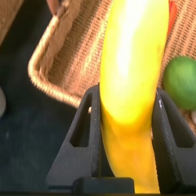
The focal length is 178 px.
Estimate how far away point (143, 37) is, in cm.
8.4
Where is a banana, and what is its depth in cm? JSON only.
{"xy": [131, 71], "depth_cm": 8.9}
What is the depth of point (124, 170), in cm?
11.2
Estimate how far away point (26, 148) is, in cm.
25.0
